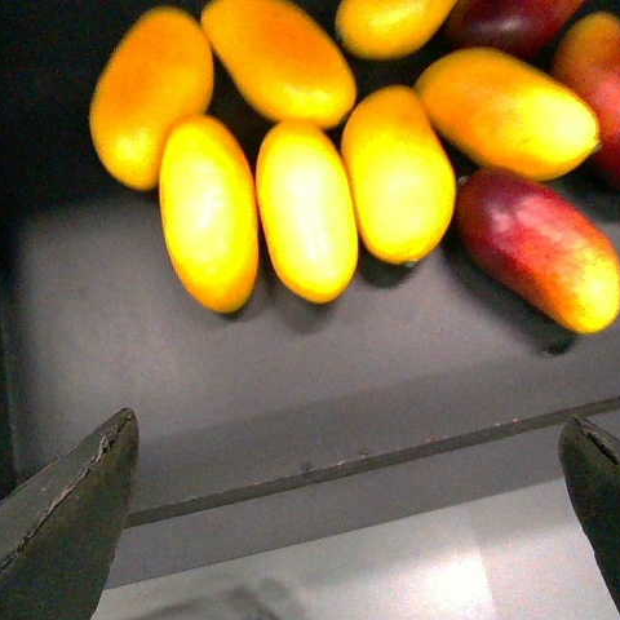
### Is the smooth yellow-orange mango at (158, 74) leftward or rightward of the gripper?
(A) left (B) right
A

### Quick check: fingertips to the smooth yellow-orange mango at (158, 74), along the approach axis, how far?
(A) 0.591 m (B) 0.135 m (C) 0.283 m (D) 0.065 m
C

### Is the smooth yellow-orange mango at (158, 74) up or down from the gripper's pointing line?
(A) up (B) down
A

